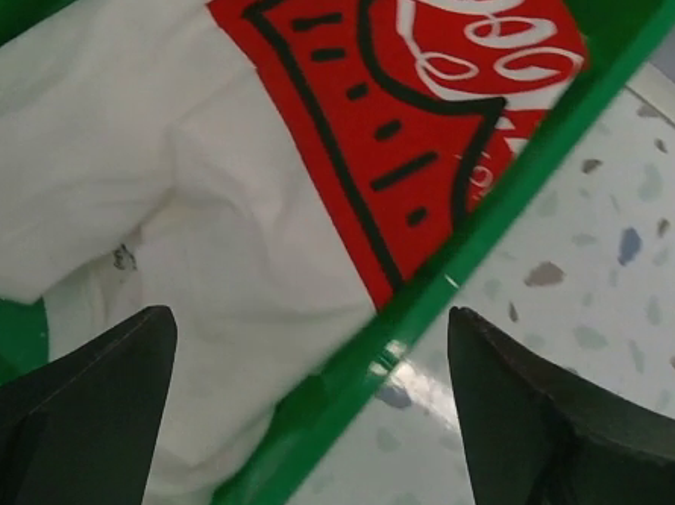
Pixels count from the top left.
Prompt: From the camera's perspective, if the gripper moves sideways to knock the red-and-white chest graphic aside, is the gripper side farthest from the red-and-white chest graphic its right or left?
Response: left

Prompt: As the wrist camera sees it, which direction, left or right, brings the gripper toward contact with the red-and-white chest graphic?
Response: right

